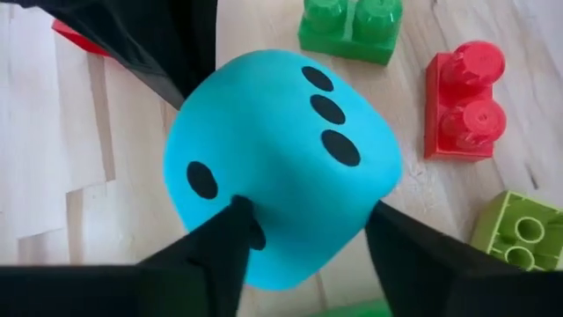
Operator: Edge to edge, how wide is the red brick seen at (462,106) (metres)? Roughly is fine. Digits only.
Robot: 0.04
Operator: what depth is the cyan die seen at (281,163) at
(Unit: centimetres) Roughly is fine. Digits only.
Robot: 9
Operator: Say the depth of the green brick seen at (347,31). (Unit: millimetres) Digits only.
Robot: 182
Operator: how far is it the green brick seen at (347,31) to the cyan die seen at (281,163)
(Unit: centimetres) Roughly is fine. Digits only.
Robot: 13
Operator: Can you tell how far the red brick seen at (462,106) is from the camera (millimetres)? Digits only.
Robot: 149
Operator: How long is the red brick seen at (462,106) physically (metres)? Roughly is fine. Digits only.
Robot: 0.06
